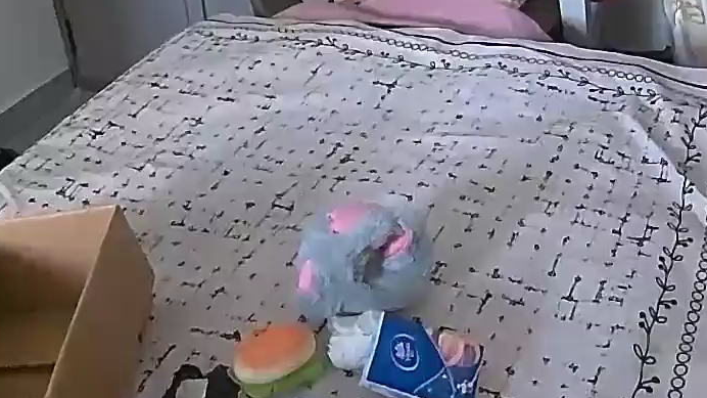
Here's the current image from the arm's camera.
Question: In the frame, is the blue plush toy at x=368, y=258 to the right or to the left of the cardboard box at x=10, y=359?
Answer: right

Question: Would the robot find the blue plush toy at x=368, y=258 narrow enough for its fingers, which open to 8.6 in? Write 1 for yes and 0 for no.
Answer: 1

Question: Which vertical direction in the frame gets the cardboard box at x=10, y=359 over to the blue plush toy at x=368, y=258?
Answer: up

